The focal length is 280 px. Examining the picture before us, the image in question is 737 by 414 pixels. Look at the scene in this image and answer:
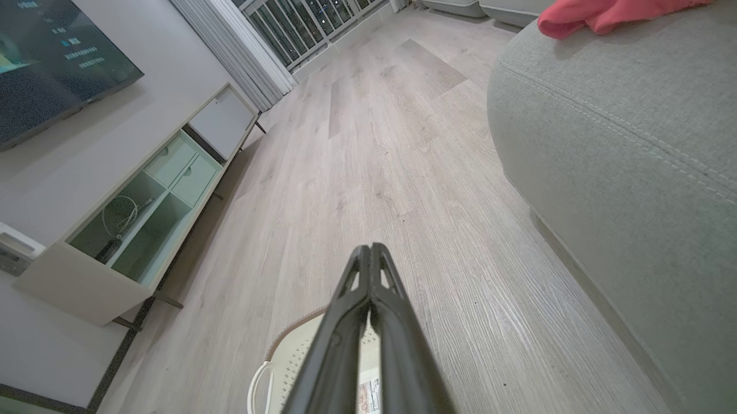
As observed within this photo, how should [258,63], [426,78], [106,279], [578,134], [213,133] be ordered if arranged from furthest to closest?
[258,63] → [213,133] → [426,78] → [106,279] → [578,134]

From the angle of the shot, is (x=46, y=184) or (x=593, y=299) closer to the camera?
(x=593, y=299)

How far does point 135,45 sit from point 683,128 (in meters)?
3.301

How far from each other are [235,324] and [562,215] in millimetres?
1009

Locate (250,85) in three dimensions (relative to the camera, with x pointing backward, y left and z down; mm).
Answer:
(-3690, 1503, -1573)

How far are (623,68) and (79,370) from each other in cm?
186.8

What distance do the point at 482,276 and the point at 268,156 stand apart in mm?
1990

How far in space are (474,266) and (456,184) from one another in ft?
0.939

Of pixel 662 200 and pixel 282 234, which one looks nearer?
pixel 662 200

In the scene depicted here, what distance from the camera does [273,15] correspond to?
12.060 feet

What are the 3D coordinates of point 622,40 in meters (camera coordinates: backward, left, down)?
(-0.261, -0.242, -0.159)

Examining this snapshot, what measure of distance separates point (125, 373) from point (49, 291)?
0.456 meters

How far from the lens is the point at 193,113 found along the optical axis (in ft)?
6.290

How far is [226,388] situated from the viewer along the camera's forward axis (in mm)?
798

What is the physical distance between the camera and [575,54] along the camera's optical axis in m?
0.296

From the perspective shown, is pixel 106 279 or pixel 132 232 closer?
pixel 106 279

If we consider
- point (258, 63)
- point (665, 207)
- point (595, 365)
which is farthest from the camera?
point (258, 63)

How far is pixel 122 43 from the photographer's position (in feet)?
7.236

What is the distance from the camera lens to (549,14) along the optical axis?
297 millimetres

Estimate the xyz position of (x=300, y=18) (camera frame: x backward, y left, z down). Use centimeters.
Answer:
(-373.6, 88.1, -248.9)

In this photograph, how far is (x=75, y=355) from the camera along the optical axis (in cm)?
115.3

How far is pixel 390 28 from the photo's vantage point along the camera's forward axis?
119.38 inches

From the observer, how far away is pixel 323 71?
137.93 inches
